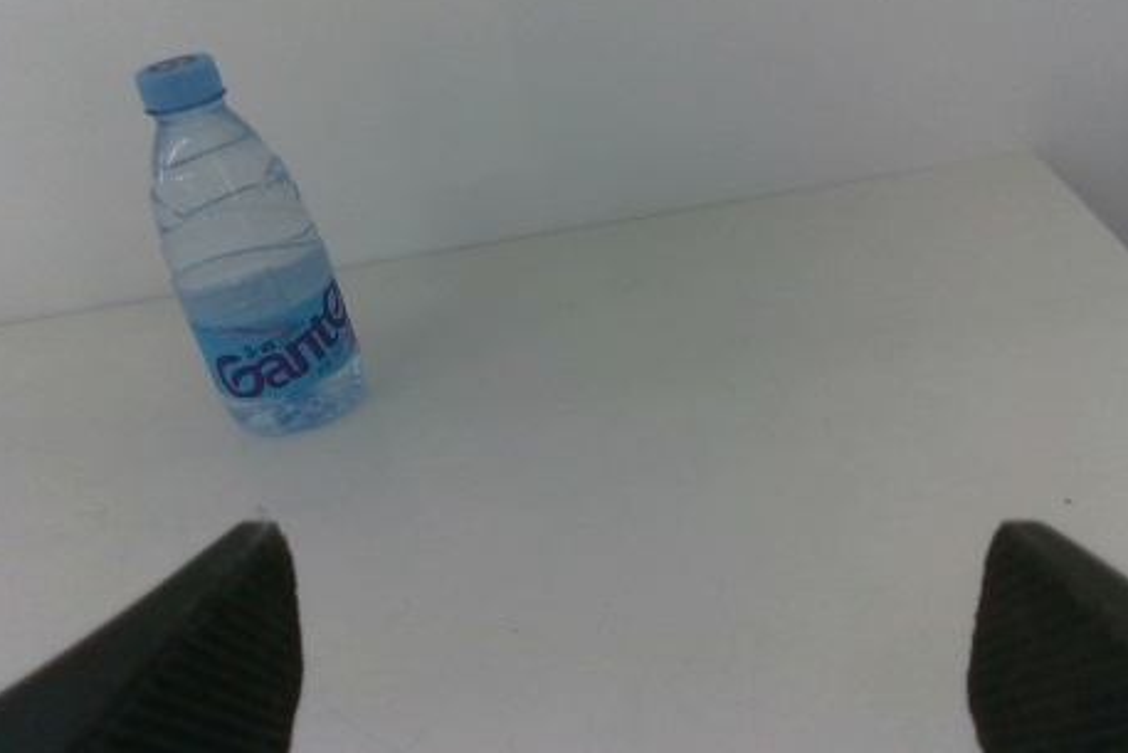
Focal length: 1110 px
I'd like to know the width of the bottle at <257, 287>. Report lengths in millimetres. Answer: roughly 62mm
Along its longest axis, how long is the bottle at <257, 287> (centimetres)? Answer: roughly 17cm
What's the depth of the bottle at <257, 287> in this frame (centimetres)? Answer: roughly 47cm
